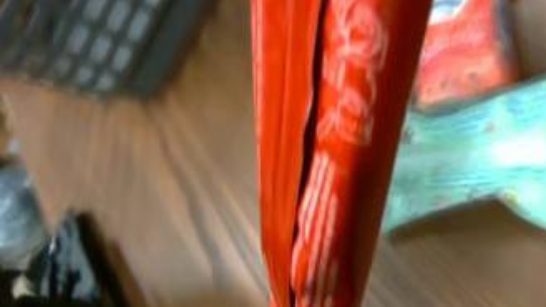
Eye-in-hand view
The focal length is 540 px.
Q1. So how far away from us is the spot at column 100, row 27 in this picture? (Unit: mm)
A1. 481 mm

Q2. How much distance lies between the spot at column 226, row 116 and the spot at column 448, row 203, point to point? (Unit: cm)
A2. 24.0 cm

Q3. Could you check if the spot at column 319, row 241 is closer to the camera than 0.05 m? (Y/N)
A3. N

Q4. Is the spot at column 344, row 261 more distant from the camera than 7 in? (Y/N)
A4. N

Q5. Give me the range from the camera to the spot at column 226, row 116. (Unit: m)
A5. 0.463 m

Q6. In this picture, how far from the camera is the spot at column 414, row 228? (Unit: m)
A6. 0.315 m

